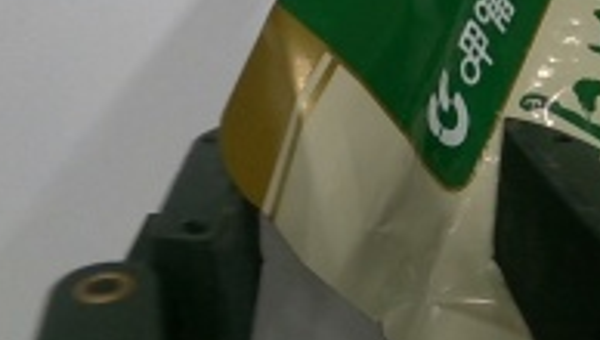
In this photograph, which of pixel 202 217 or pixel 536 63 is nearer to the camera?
pixel 202 217

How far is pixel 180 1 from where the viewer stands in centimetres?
13.6

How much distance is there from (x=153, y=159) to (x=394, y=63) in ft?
0.155

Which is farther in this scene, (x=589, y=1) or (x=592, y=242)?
(x=589, y=1)

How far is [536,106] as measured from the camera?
0.415ft

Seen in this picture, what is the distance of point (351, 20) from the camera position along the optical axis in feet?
0.348

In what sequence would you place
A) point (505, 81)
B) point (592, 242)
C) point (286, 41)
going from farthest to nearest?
point (505, 81) → point (286, 41) → point (592, 242)

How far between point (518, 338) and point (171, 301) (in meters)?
0.061

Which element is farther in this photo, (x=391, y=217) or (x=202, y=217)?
(x=391, y=217)

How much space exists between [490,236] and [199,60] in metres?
0.064

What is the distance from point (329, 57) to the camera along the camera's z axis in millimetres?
102

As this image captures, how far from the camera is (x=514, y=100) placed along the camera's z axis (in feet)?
0.416

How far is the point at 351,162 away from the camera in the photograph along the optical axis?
10.3 centimetres

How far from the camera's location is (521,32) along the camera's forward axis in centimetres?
13.1

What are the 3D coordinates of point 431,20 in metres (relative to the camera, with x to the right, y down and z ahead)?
(0.023, -0.026, 0.117)

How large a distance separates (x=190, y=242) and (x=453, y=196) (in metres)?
0.060

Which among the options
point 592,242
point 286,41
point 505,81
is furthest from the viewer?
point 505,81

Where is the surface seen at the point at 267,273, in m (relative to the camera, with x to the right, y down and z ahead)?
(-0.006, 0.018, 0.117)

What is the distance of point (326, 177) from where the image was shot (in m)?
0.100

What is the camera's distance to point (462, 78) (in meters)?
0.121

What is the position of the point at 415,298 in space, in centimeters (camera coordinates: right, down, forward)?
(1.9, 2.1, 10.9)

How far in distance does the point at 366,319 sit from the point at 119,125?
5.7 centimetres

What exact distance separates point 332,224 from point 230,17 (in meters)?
0.056
